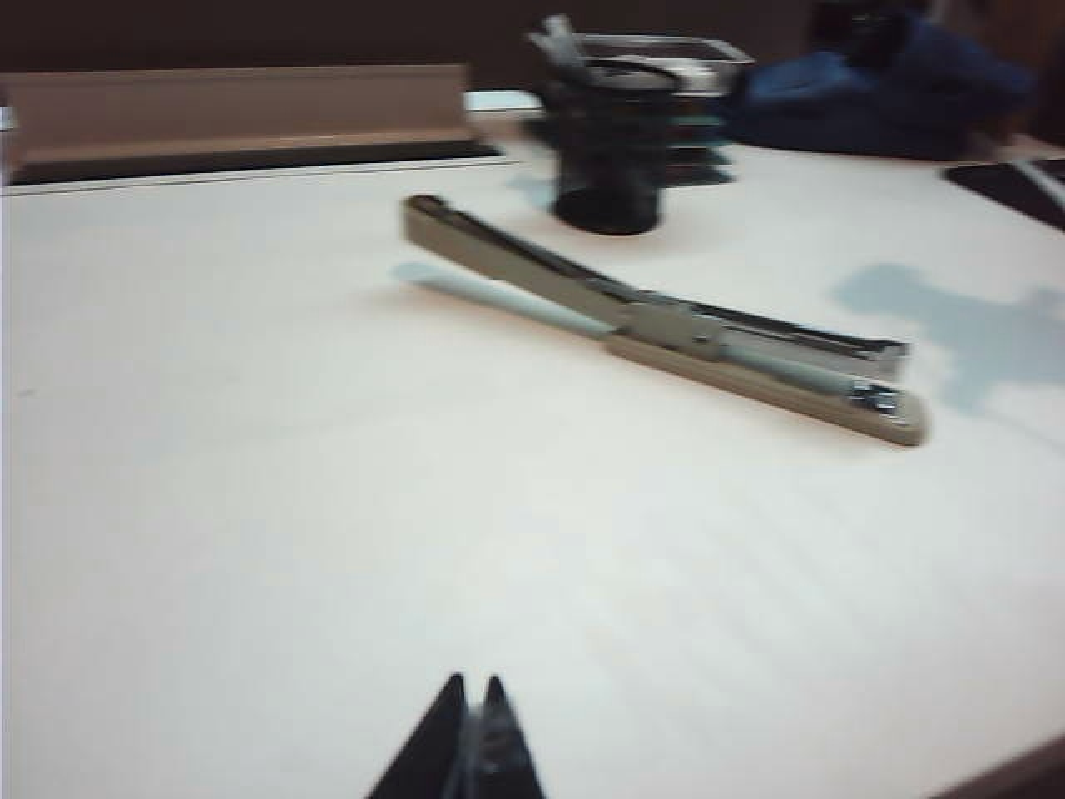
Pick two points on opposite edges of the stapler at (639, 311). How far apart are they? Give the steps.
Real size ≈ 28.6 cm
Edges: (408, 239), (916, 398)
Size in pixels = √((916 - 408)² + (398 - 239)²) = 532 px
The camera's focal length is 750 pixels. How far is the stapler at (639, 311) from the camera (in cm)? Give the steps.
Distance = focal length · real size / size in pixels = 750 · 28.6 / 532 = 40.3 cm
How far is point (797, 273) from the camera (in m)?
0.505
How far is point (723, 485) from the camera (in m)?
0.325
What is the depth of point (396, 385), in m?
0.369
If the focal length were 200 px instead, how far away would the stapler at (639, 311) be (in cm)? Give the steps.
Distance = focal length · real size / size in pixels = 200 · 28.6 / 532 = 10.8 cm
